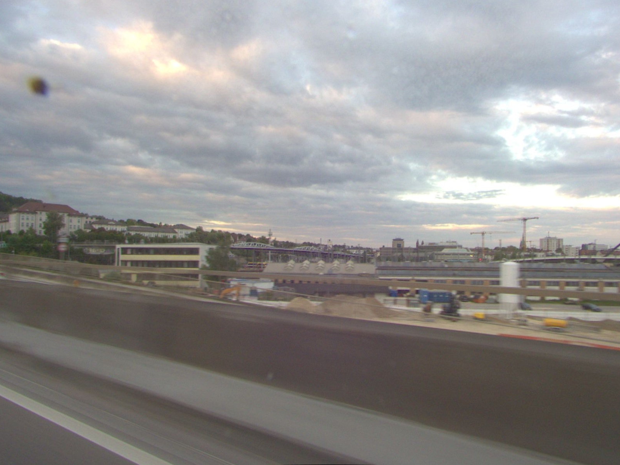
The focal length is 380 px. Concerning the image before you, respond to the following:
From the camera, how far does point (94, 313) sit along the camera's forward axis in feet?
17.4

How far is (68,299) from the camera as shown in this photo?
230 inches

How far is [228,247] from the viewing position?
80.8 meters

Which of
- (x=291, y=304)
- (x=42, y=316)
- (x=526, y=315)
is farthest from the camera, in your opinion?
(x=526, y=315)

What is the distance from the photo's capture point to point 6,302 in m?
6.80

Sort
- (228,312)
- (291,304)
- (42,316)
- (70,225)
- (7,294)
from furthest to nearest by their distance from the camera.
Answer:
(70,225) → (291,304) → (228,312) → (7,294) → (42,316)

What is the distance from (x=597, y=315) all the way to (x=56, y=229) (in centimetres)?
8592

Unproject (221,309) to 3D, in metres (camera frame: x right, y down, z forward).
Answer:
(-4.89, 4.09, 21.21)

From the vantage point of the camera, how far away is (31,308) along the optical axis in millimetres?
6379

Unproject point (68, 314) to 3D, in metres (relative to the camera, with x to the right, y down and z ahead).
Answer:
(-3.53, 1.15, 5.71)

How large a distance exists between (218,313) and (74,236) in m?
17.2

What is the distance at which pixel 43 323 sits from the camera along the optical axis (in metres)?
6.02

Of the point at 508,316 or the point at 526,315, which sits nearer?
the point at 508,316

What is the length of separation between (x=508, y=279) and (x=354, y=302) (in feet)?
80.7

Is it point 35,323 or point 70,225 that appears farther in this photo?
point 70,225

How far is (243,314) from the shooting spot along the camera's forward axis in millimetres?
20303

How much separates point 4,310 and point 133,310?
3.73m

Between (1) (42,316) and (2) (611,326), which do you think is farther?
(2) (611,326)

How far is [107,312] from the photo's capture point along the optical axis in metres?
5.13

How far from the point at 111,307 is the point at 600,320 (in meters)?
83.4

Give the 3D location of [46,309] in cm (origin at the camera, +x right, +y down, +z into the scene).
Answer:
(-407, 115, 606)

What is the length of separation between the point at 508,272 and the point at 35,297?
2495 inches

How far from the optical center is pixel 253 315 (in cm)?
1996
